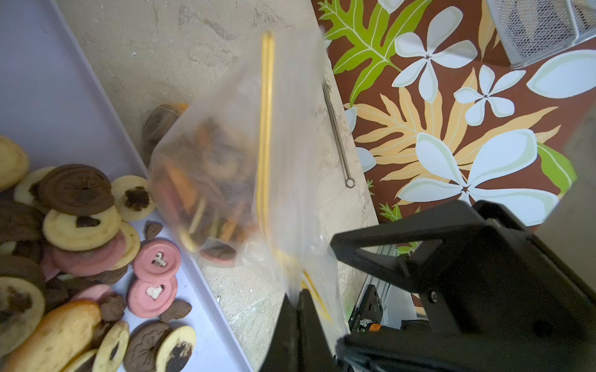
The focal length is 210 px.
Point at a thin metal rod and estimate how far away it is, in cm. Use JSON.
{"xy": [337, 129], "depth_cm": 42.3}
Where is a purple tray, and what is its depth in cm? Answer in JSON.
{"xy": [48, 81], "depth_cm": 13.2}
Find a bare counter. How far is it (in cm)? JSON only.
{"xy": [193, 48], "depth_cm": 21.7}
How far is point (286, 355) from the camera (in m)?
0.061
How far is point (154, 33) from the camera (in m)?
0.189
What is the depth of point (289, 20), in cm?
36.8
